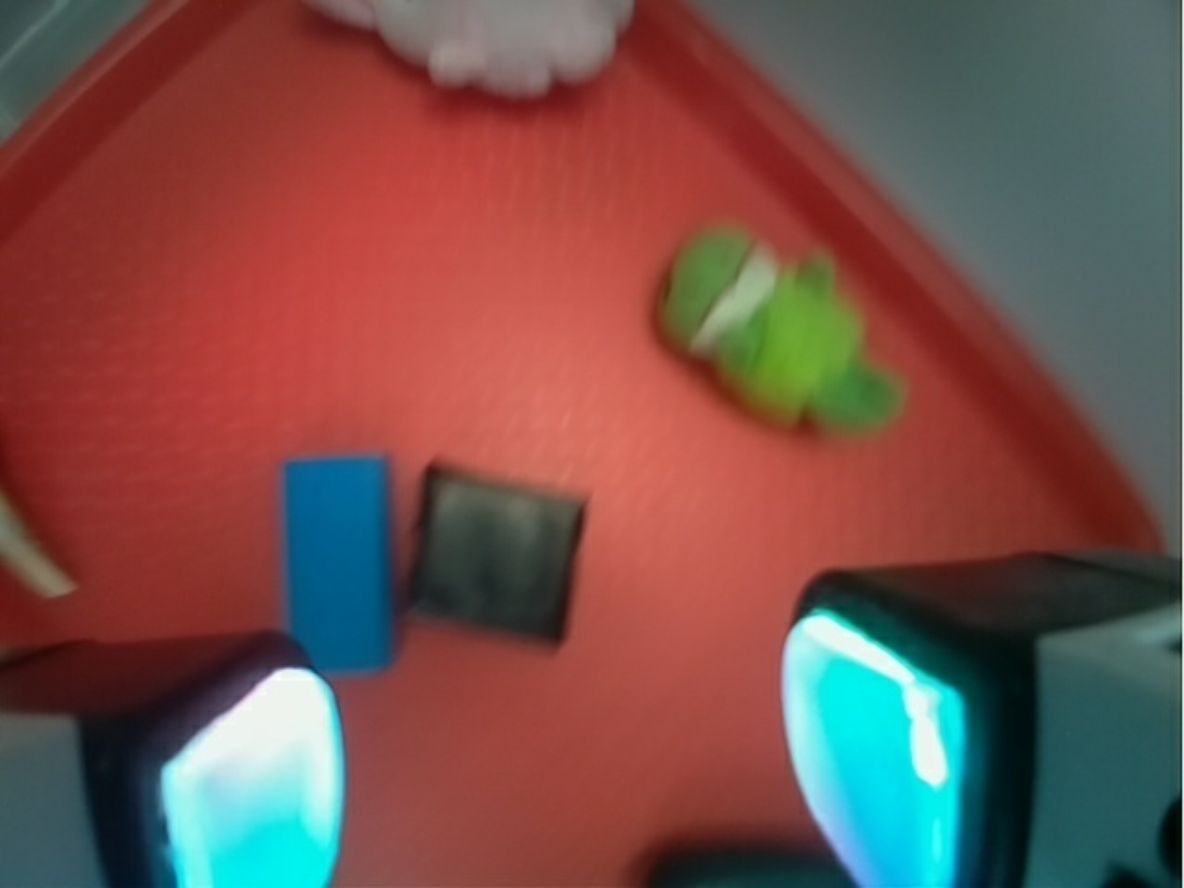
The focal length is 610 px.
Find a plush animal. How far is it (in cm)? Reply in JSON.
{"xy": [774, 324], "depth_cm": 16.9}
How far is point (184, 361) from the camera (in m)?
0.183
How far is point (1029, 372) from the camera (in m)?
0.193
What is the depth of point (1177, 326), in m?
0.215
